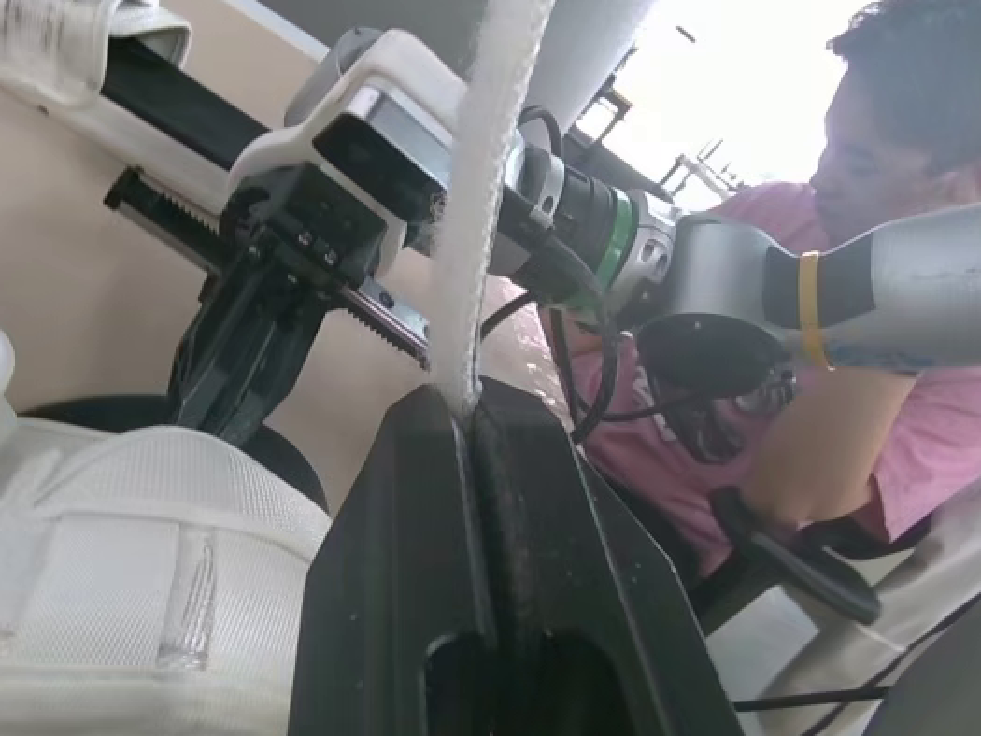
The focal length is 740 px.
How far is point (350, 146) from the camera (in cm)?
20.3
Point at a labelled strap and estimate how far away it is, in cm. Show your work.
Location: (96, 613)
Endpoints: (35, 586), (169, 599)
Span in the image = √((169 - 35)² + (599 - 586)²) = 135 px
Actual span ≈ 2.4 cm
Distance from the camera = focal length × actual span / span in the image = 740 × 2.4 / 135 = 13.2 cm
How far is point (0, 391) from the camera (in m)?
0.156
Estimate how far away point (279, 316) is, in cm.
22.2
